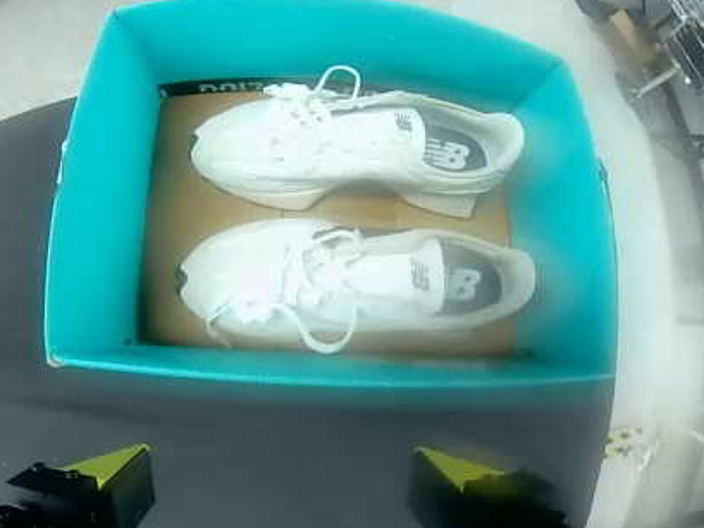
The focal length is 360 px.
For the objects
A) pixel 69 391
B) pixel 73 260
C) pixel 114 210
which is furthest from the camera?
pixel 69 391

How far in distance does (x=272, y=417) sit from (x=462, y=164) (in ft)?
1.005

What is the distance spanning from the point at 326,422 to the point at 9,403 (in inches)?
15.05

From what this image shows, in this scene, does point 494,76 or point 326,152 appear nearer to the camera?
point 326,152

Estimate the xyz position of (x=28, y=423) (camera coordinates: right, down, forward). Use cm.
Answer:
(-36.8, 17.2, 26.2)

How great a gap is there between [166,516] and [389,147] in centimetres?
42.1

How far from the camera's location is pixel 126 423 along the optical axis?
11.44 inches

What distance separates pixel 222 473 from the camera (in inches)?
11.89

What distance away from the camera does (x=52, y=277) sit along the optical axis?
16.3cm

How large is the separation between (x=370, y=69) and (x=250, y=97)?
5.15 inches

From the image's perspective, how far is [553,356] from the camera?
29.8 cm

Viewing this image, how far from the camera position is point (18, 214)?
0.973ft

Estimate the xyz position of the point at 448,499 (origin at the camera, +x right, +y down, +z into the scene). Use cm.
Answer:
(2.9, 6.1, 8.0)

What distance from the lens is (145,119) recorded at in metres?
0.298

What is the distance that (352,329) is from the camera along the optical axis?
0.245 meters

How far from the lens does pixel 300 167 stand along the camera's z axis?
0.939ft

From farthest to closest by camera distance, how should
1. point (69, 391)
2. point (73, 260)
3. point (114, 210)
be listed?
point (69, 391) > point (114, 210) > point (73, 260)

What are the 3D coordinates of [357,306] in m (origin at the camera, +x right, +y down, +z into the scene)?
(0.004, 0.029, 0.248)

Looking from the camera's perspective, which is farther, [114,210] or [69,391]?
[69,391]

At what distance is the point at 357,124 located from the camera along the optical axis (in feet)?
0.877

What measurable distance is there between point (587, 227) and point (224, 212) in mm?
331

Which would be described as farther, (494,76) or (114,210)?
(494,76)

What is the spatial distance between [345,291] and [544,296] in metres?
0.208
